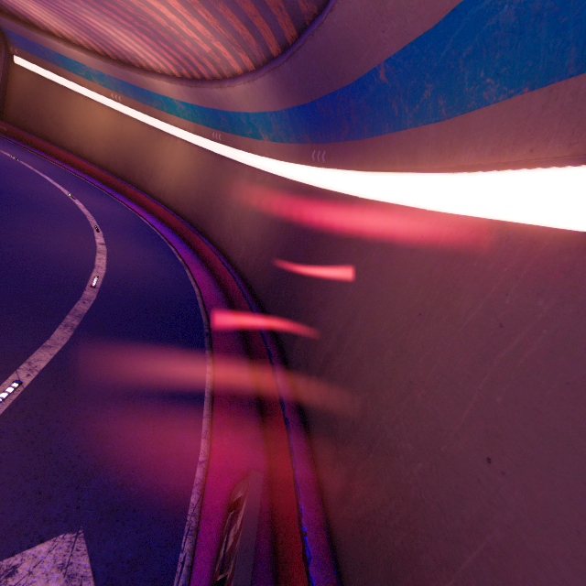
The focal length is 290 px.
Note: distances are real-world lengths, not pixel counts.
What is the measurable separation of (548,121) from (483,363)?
10.6 feet

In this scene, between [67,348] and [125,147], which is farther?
[125,147]

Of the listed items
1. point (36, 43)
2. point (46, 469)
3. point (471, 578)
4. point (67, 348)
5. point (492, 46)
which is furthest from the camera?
point (36, 43)

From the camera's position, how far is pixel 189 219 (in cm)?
2597

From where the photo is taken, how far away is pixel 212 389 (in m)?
9.95

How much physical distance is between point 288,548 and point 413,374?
13.7ft

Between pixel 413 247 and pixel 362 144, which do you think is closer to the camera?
pixel 413 247

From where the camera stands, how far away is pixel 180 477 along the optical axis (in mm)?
6855

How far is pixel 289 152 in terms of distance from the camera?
15.1 m

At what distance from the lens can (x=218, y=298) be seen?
16.9 meters

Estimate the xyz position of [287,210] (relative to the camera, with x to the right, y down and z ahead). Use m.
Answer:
(-0.30, -4.23, 14.95)

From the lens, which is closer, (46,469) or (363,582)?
(363,582)

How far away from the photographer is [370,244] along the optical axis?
8.08 meters

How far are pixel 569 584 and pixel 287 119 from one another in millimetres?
16135

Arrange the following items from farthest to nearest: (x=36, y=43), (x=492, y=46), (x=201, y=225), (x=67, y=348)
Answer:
(x=36, y=43) > (x=201, y=225) > (x=67, y=348) > (x=492, y=46)

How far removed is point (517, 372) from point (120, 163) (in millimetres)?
38452

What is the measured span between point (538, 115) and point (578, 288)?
94.4 inches

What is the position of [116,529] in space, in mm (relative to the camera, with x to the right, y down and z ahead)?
(-3292, 4421, 5473)

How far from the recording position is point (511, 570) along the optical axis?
2.83 m

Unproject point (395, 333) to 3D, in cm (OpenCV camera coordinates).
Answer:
(206, 82, 592)

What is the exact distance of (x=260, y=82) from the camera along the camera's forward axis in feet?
44.6

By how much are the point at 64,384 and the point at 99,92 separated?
36.2 m

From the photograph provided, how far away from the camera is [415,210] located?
21.9ft
